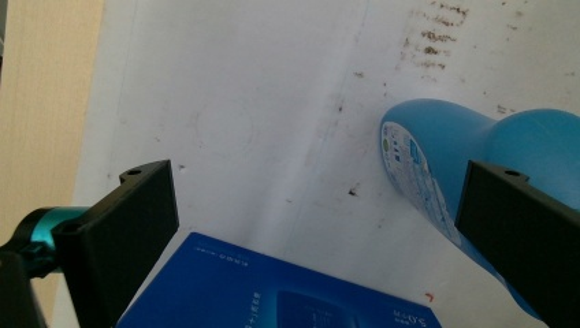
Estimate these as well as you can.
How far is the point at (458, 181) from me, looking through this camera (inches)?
4.4 inches.
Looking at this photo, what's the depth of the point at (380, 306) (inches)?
10.5 inches.
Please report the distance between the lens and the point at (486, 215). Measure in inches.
3.3 inches.
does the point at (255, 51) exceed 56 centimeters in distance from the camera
No.
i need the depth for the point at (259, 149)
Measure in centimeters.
26.3 centimeters.
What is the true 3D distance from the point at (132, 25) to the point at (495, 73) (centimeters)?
30.3 centimeters.
